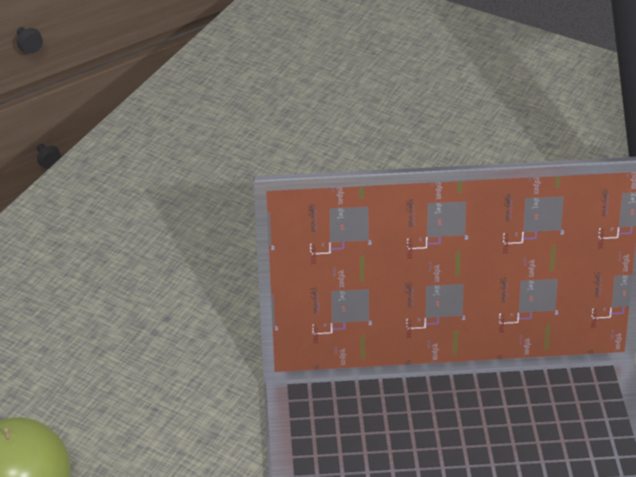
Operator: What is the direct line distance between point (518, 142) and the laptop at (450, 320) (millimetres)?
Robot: Approx. 316 mm
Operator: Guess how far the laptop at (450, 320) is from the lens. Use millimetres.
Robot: Approx. 1194 mm
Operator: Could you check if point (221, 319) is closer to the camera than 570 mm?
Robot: Nope
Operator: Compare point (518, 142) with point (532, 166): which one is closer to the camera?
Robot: Point (532, 166)
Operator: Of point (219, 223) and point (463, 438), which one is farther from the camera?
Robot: Point (219, 223)
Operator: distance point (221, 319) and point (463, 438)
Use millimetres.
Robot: Approx. 240 mm
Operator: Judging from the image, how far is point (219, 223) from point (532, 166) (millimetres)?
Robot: Approx. 349 mm
